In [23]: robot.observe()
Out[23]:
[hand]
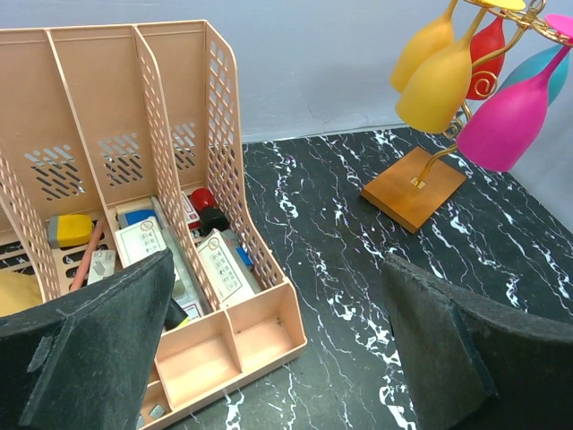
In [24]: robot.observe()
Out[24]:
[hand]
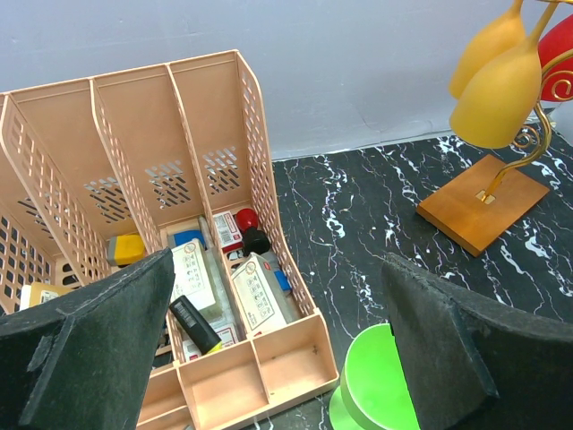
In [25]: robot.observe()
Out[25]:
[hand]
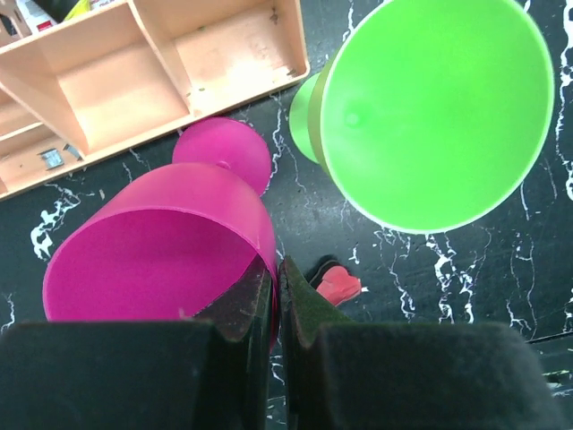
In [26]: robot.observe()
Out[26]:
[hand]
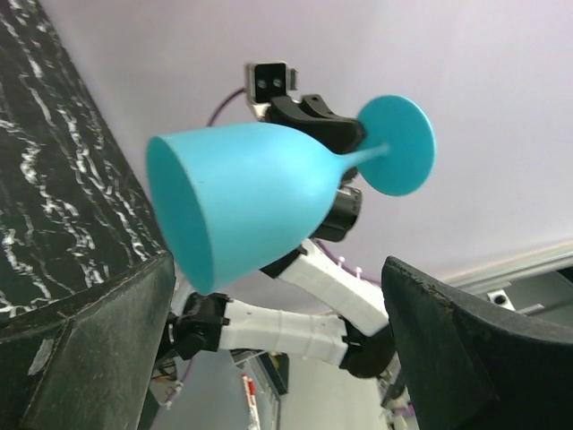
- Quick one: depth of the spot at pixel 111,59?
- 26.6 inches.
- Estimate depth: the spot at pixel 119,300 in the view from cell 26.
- 3.8 inches.
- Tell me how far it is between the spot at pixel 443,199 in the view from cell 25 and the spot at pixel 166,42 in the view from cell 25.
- 7.8 inches.
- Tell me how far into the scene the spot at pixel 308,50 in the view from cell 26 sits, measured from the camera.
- 25.5 inches.
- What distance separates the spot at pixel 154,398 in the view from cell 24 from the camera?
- 15.6 inches.
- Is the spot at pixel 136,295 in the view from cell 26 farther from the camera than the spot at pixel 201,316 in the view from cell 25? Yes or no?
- Yes.
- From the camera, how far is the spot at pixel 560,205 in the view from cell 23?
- 28.6 inches.
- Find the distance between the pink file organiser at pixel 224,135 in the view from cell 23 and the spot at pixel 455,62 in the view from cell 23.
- 12.0 inches.
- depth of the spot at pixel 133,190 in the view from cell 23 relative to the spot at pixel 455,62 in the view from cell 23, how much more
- 3.4 inches.
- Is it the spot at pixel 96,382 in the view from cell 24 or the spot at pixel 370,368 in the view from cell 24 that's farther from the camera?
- The spot at pixel 370,368 in the view from cell 24.
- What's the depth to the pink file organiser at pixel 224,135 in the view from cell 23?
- 17.5 inches.
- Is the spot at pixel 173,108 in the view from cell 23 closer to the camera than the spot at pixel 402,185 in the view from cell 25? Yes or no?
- No.
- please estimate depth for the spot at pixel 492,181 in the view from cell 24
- 22.3 inches.
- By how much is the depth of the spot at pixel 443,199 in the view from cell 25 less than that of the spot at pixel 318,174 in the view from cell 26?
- 1.5 inches.
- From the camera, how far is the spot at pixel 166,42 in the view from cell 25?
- 9.0 inches.
